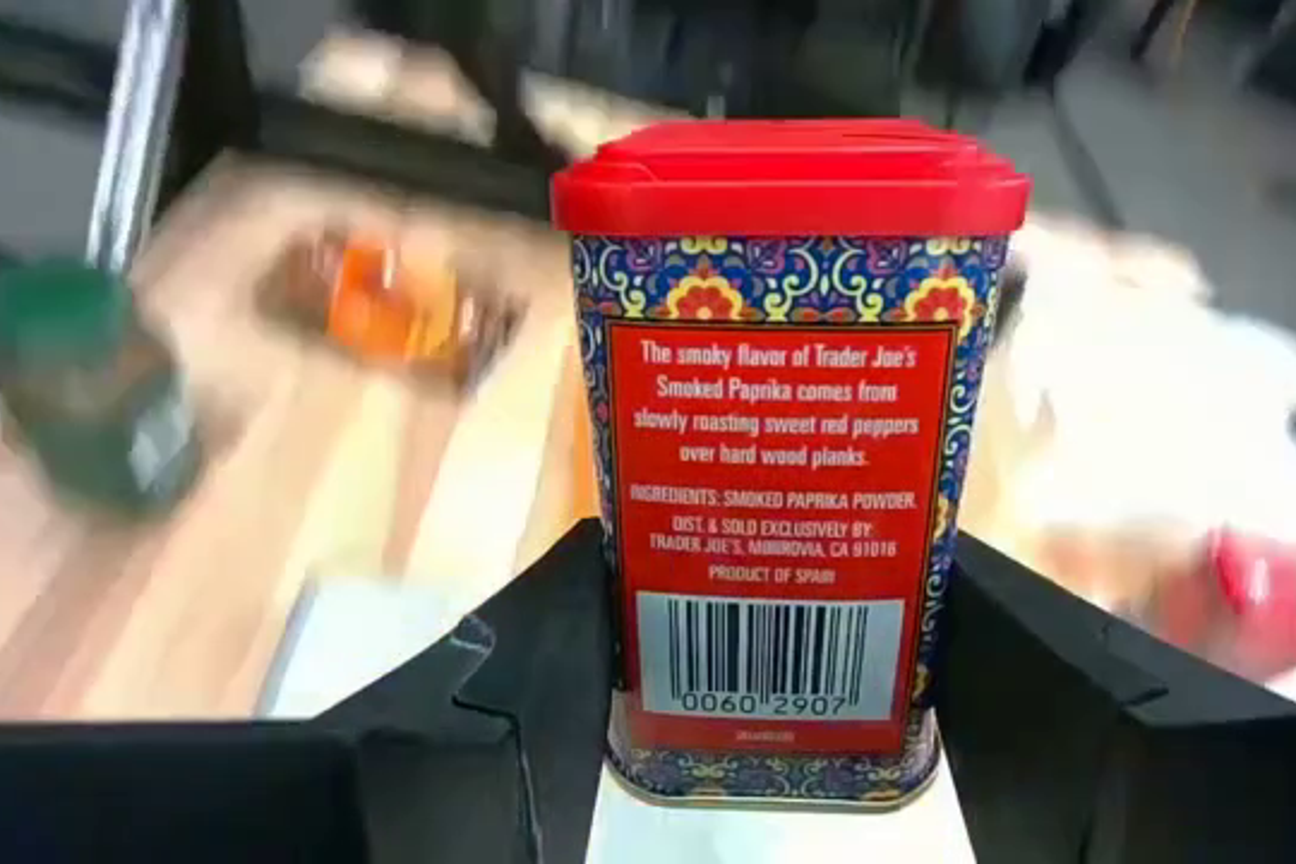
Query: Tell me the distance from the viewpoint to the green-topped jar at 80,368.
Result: The green-topped jar at 80,368 sits about 25.7cm away.
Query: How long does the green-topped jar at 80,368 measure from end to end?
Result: About 10.4cm, I think.
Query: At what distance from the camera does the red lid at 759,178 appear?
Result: Close to 6.9cm.
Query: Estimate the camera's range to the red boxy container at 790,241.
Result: 7.1cm or so.
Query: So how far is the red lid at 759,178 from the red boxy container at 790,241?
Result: Somewhere around 0.6cm.
